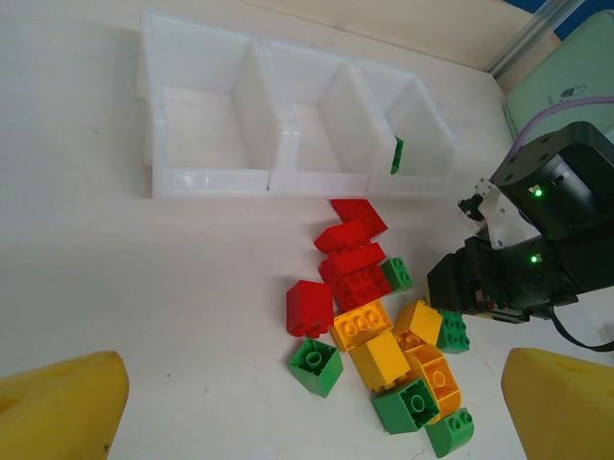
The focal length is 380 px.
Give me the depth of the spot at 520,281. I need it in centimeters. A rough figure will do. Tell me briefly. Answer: The spot at 520,281 appears at a camera distance of 31 cm.
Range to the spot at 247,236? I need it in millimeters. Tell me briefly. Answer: The spot at 247,236 is at a depth of 366 mm.
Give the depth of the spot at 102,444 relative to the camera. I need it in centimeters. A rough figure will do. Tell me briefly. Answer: The distance between the lens and the spot at 102,444 is 8 cm.
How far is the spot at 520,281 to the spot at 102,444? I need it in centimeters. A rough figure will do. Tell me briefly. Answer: The estimated distance from the spot at 102,444 to the spot at 520,281 is 31 cm.
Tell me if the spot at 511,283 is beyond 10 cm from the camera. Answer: yep
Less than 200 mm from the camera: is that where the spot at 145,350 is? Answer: nope
